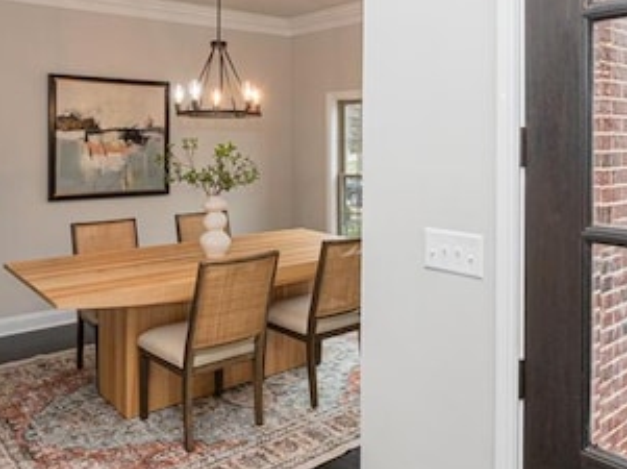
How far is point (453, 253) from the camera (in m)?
1.833
